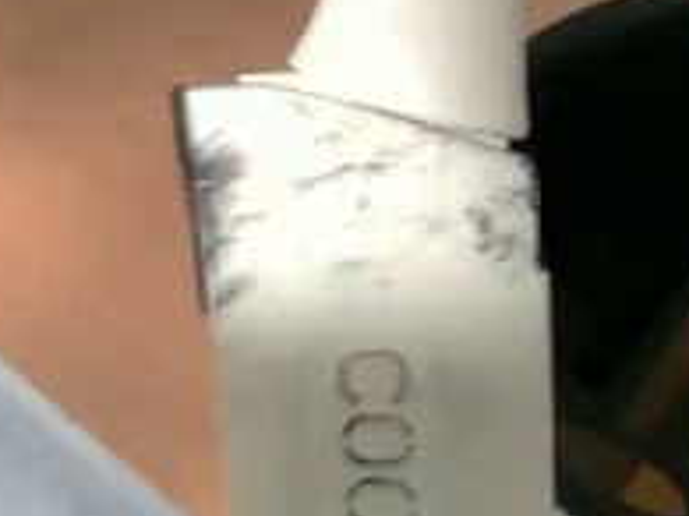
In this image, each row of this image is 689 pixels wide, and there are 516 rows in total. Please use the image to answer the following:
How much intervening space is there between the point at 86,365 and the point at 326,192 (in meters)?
0.354

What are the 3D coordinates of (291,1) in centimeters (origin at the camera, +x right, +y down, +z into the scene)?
(-2.9, -13.0, 58.2)

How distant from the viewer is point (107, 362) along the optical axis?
1.561 ft

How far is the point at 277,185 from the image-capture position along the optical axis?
14.2 cm

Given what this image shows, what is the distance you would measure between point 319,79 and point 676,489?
0.126m

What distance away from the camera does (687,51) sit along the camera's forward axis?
278 mm

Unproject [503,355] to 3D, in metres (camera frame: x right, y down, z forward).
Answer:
(0.019, 0.012, 0.143)

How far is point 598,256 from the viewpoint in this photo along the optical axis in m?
0.263

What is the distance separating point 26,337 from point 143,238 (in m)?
0.067

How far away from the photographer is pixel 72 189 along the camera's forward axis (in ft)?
1.730

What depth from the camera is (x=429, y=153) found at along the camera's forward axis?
0.140 m

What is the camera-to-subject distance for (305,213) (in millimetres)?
143

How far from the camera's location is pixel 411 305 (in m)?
0.144

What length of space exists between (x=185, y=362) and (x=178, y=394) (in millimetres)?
15

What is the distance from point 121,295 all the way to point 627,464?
30.3 centimetres

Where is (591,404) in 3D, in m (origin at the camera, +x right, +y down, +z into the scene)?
(0.048, 0.029, 0.237)

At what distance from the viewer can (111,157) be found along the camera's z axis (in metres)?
0.537
